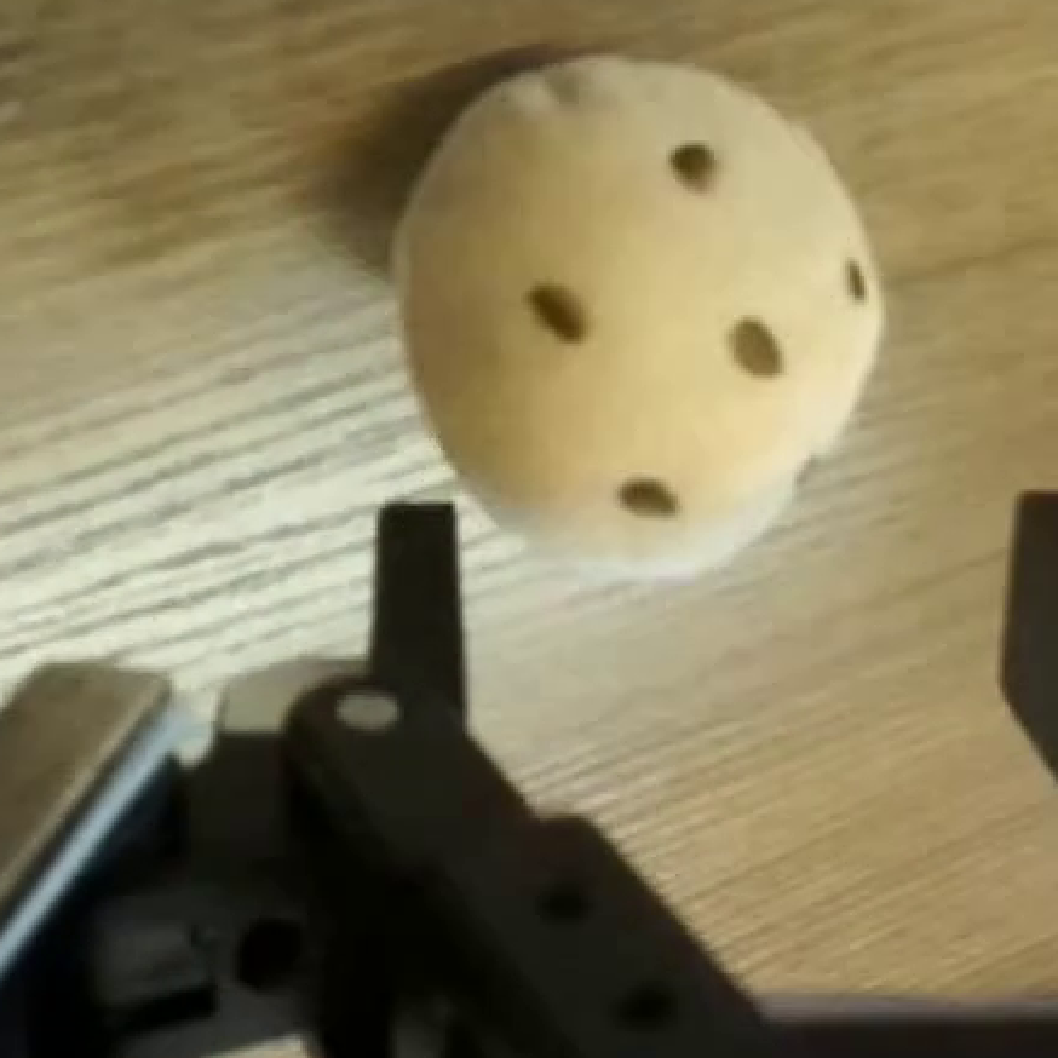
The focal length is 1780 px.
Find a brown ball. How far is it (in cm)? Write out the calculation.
Position in the image: (640, 282)
Opposite edges: (480, 501), (774, 110)
Size in the image = sqrt((774 - 480)**2 + (501 - 110)**2) = 489 px
Actual size ~ 4.4 cm
Depth = focal length * actual size / size in the image = 1780 * 4.4 / 489 = 16.0 cm
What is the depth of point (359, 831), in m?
0.106
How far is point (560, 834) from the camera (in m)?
0.103
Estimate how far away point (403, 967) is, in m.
0.099
